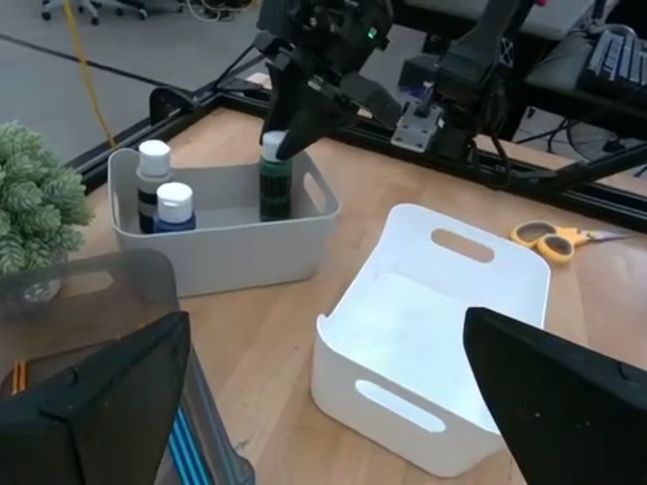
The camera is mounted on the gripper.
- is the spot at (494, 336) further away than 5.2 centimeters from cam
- Yes
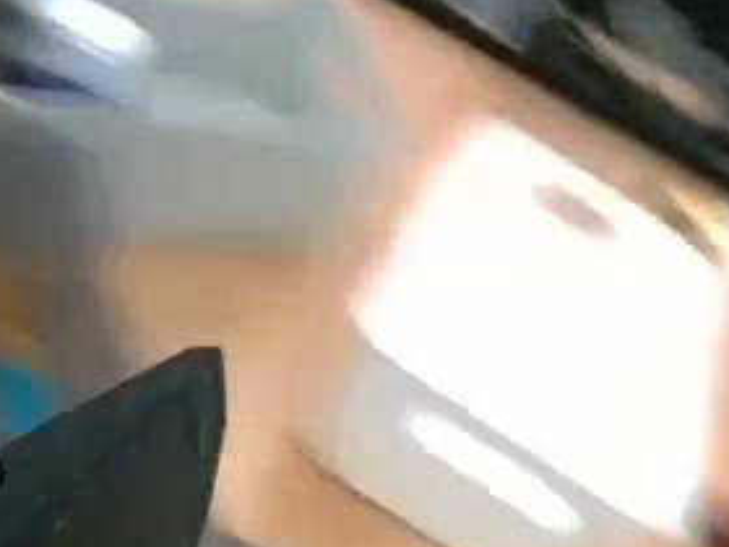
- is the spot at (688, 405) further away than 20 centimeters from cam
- Yes
